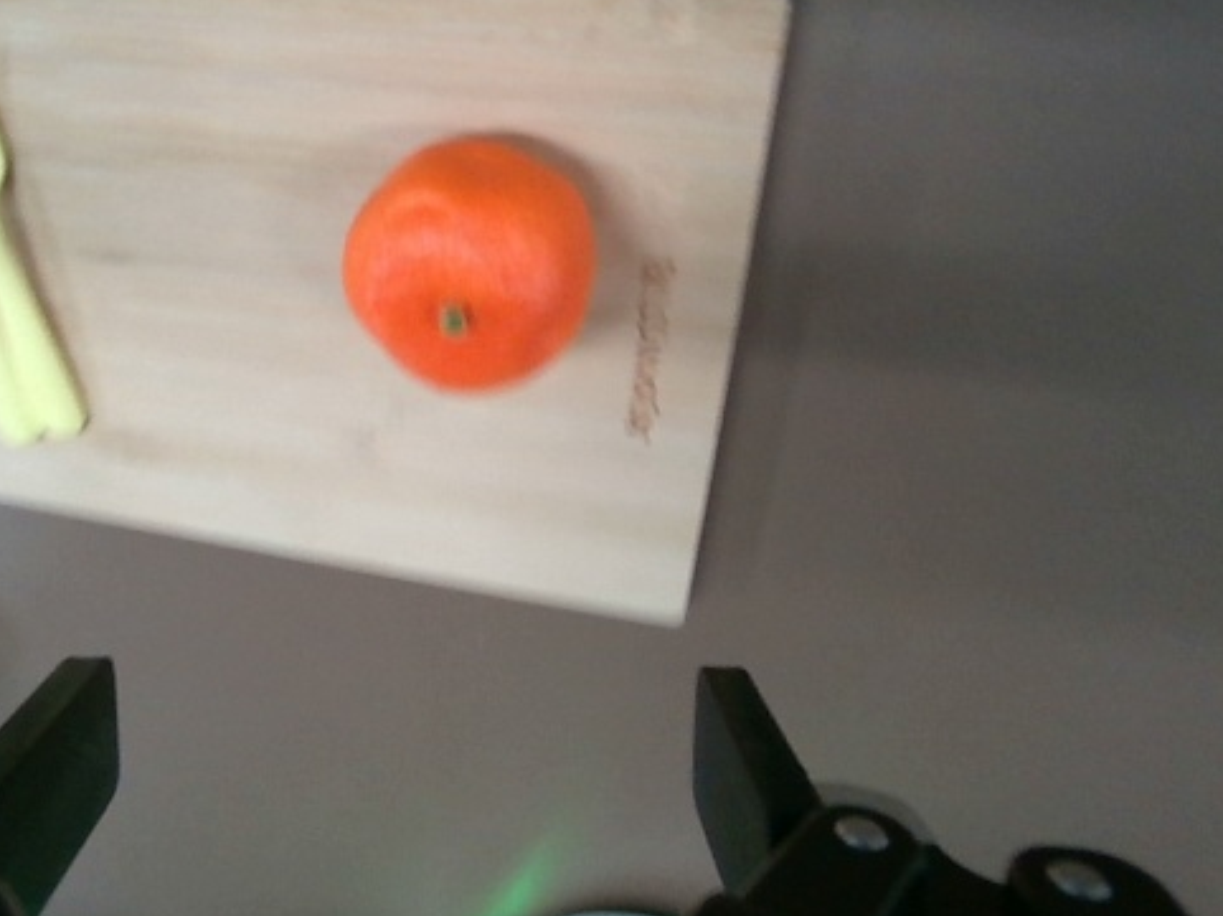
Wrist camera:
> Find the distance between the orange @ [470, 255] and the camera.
Estimated at 269 millimeters.
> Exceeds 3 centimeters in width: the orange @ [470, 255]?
yep
